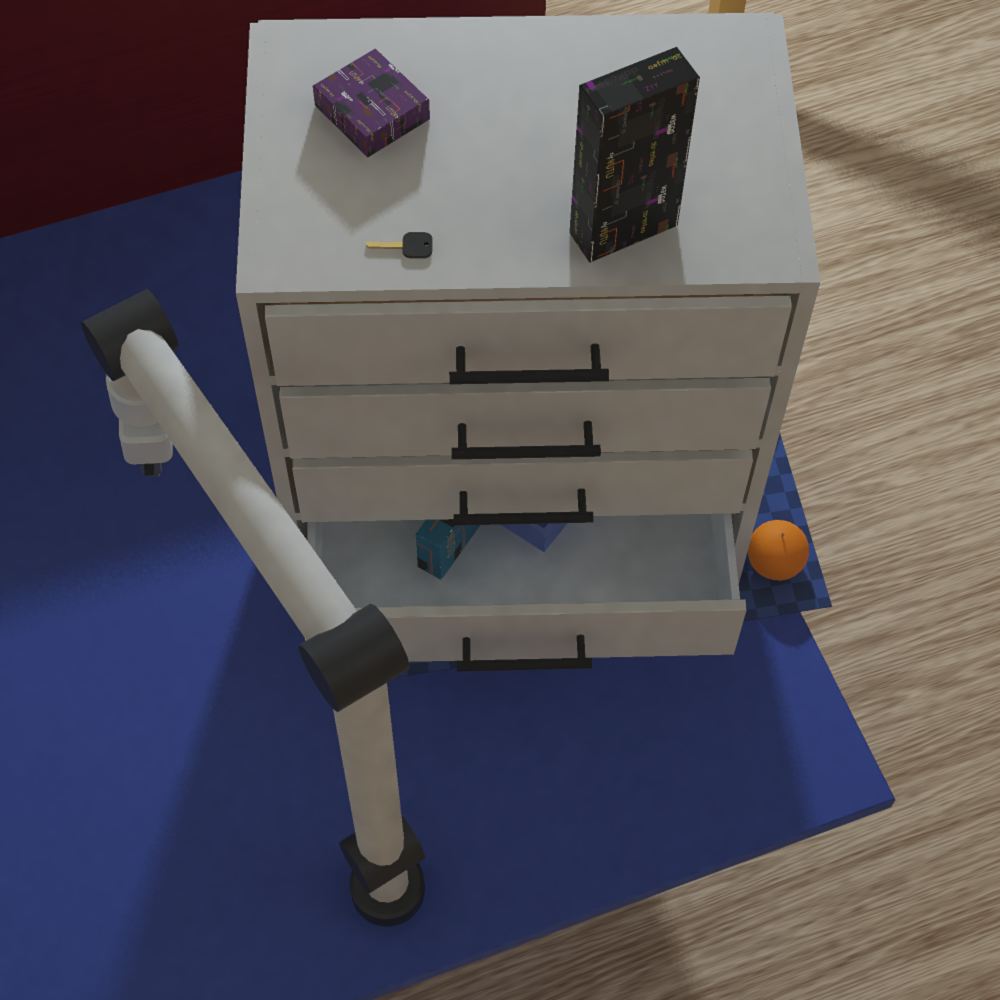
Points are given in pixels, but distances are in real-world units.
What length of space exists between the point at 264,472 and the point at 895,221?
1.482 meters

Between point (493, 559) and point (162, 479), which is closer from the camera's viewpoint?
point (493, 559)

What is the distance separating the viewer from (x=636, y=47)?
163.5 centimetres

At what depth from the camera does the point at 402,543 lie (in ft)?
6.386

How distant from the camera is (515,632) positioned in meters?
1.825

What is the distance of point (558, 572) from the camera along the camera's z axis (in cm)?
193.1

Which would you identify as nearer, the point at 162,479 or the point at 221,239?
the point at 162,479

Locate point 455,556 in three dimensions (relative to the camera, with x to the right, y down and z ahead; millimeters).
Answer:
(-47, 60, 1929)

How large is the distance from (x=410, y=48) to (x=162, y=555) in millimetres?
732

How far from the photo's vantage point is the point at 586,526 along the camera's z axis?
1958mm

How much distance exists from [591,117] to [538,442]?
39.8 cm

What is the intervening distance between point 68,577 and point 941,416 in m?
1.531

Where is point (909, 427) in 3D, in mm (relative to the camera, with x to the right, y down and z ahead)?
(670, -119, 2969)

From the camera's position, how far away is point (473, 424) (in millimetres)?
1665

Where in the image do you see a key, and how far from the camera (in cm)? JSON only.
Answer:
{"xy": [409, 245], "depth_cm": 151.9}

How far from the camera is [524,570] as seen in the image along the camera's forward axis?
6.337 feet

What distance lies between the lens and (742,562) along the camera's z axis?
1.946 m

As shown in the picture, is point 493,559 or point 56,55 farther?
point 56,55
